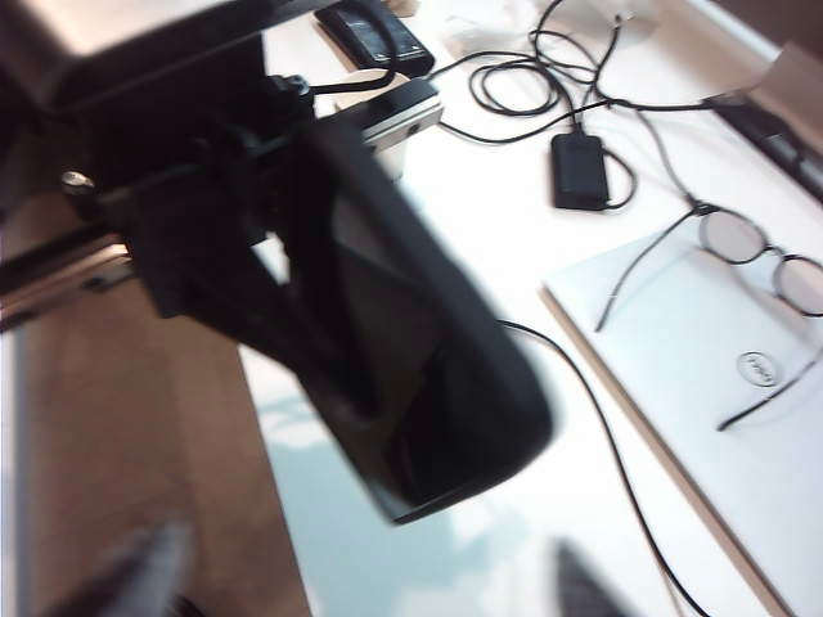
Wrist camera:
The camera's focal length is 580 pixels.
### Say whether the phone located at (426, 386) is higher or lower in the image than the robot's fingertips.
Higher.

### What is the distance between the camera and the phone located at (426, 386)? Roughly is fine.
135 mm.

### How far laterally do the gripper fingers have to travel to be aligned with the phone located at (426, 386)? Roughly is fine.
Right: 10 mm.

